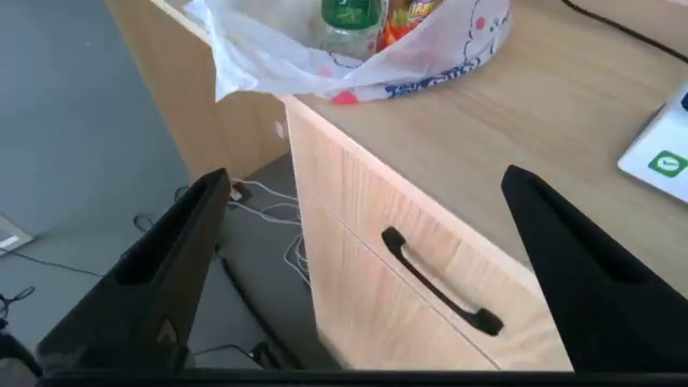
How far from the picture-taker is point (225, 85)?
0.310 m

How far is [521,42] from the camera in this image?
392mm

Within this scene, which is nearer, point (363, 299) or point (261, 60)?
point (261, 60)

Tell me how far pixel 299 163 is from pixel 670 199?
35.2 centimetres

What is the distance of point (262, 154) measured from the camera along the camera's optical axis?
5.078ft

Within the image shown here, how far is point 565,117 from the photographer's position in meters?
0.324

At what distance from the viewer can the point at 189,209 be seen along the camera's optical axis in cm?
9.9

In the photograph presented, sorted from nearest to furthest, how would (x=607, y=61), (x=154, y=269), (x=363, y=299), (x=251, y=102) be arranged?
(x=154, y=269), (x=607, y=61), (x=363, y=299), (x=251, y=102)

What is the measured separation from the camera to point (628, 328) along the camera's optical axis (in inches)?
2.74

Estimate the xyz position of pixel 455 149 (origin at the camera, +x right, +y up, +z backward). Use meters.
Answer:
(0.097, 0.041, -0.303)

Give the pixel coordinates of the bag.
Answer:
[366,54]

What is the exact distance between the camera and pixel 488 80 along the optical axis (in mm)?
354

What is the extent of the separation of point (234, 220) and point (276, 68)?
109.9cm

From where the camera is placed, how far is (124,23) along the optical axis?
873mm

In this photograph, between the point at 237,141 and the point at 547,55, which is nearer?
the point at 547,55

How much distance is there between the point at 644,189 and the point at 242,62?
35.0 cm

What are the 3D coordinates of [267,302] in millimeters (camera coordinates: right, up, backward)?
(-255, -352, -1178)

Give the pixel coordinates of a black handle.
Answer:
(432, 287)

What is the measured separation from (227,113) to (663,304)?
52.89 inches
